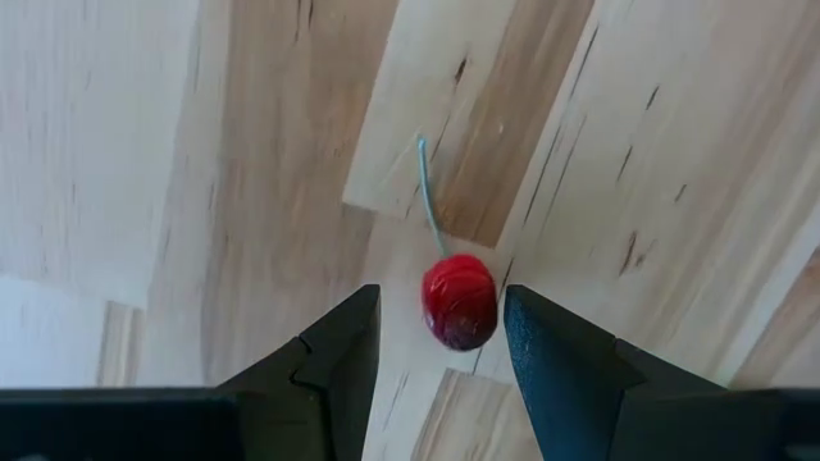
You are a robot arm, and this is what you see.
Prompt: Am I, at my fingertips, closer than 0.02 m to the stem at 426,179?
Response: No

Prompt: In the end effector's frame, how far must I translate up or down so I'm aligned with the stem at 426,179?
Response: 0.031 m up

